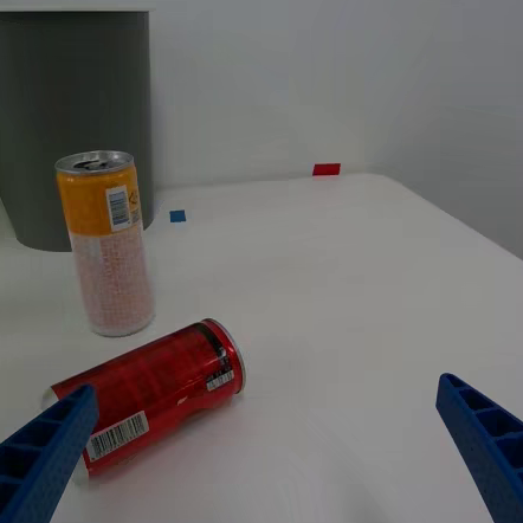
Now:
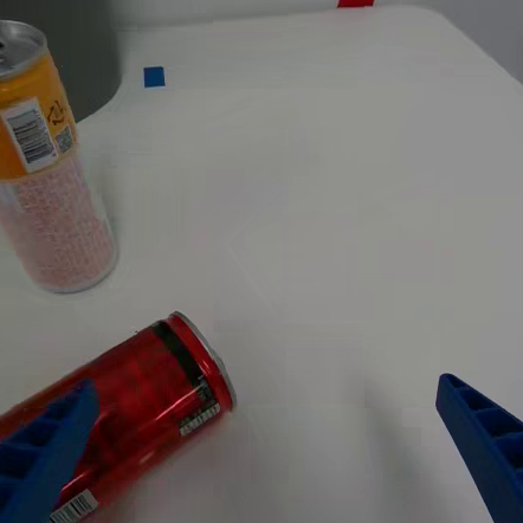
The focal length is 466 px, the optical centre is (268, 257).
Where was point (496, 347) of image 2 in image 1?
[438, 362]
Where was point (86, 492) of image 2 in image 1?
[142, 413]
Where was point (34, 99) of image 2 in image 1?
[124, 186]
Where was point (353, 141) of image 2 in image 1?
[327, 249]
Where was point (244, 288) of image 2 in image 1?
[248, 332]
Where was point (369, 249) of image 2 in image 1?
[341, 309]
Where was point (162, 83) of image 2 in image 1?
[184, 219]
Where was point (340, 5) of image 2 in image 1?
[314, 173]
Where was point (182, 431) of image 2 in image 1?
[208, 386]
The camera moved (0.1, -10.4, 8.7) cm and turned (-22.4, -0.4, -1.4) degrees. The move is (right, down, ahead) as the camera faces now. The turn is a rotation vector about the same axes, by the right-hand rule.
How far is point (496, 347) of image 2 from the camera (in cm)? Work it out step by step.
In image 1: (438, 362)
Lens distortion: small
With the camera's turn undone = (438, 362) rotated by (22.4, 0.4, 1.4) degrees = (439, 182)
Disparity in y = 182 - 347 = -165 px
Pixels from centre = 182 - 257 = -75 px
Depth = (focal length * move down - pixels from centre * move ahead) / disparity = (466 * (-10.4) - (-75) * 8.7) / (-165) = (-4846.4 - (-652.5)) / (-165) = -4193.9 / (-165) = 25.4 cm
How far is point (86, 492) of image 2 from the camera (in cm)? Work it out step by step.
In image 1: (142, 413)
Lens distortion: small
With the camera's turn undone = (142, 413) rotated by (22.4, 0.4, 1.4) degrees = (150, 222)
Disparity in y = 222 - 492 = -270 px
Pixels from centre = 222 - 257 = -35 px
Depth = (focal length * move down - pixels from centre * move ahead) / disparity = (466 * (-10.4) - (-35) * 8.7) / (-270) = (-4846.4 - (-304.5)) / (-270) = -4541.9 / (-270) = 16.8 cm
